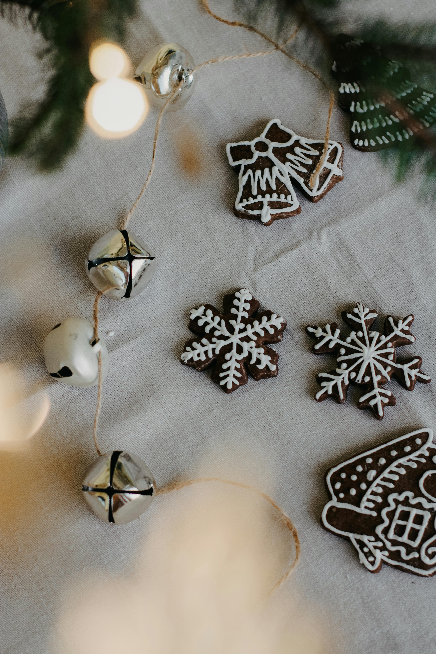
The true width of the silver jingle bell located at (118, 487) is 36 millimeters.
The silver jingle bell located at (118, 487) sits 334 millimeters from the camera.
